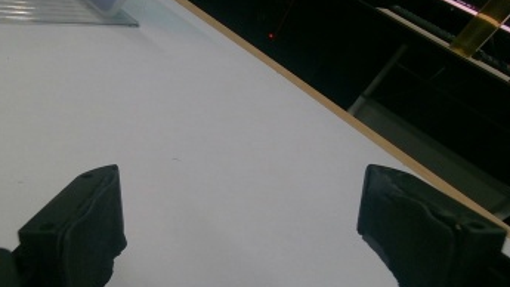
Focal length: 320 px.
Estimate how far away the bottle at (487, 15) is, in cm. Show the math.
True span ≈ 7.0 cm
Endpoints: (481, 10), (498, 26)
Span in the image = sqrt((498 - 481)^2 + (26 - 10)^2) = 23 px
Distance from the camera = focal length * true span / span in the image = 320 * 7.0 / 23 = 97.4 cm
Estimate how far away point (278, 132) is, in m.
0.32
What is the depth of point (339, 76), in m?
1.67
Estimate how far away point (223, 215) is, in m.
0.21
